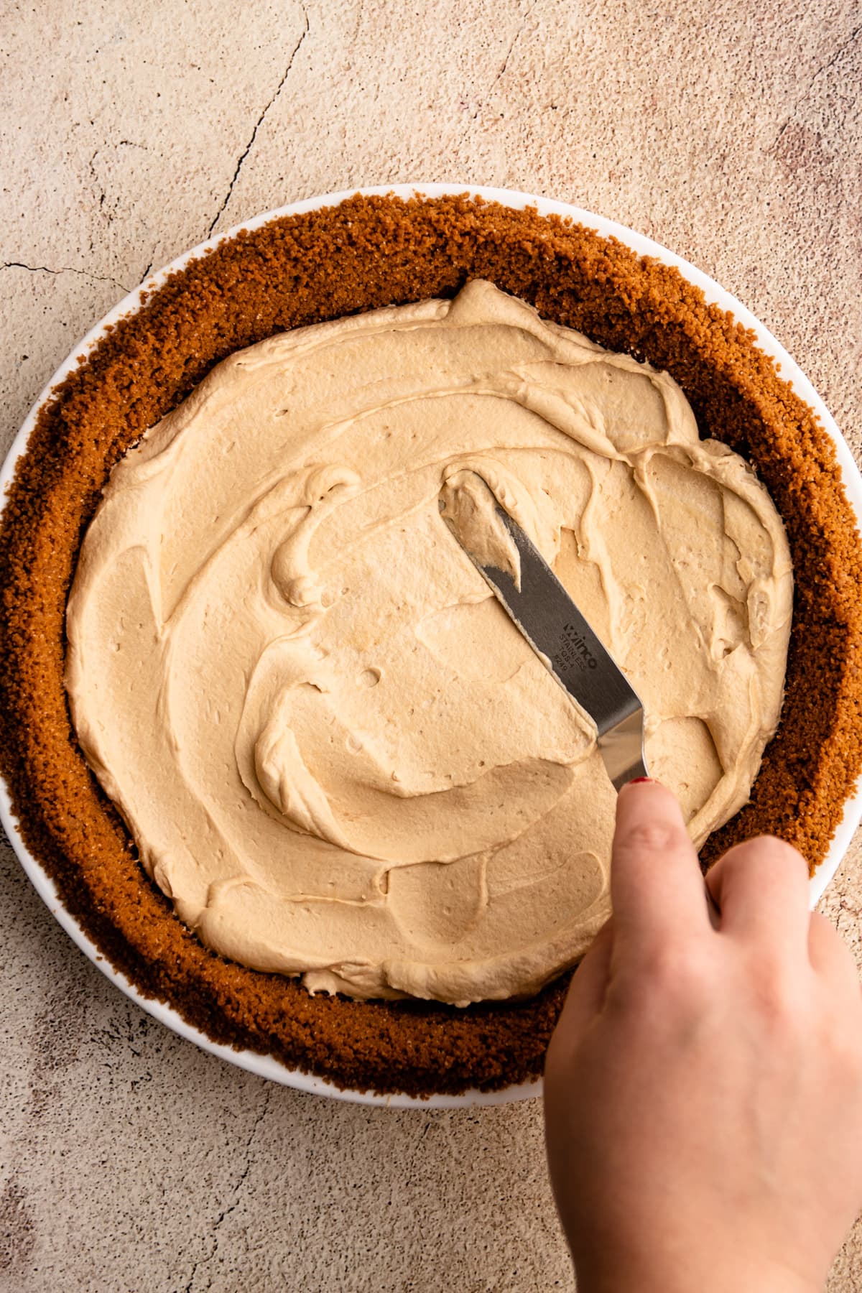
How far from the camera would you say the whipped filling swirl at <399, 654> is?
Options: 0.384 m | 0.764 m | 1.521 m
0.384 m
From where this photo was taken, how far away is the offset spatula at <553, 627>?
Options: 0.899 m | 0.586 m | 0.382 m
0.382 m
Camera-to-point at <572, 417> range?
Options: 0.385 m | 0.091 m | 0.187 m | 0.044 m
0.385 m
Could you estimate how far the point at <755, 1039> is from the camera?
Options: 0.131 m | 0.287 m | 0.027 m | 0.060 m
0.287 m
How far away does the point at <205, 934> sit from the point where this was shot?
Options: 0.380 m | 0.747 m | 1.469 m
0.380 m
